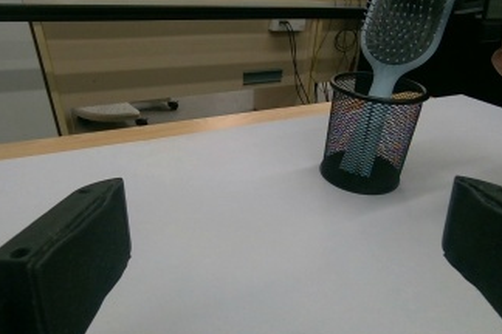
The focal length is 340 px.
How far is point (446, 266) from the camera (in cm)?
24.5
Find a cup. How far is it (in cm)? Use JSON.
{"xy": [374, 121], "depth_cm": 29.1}
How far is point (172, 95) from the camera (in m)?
1.497
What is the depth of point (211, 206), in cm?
30.0
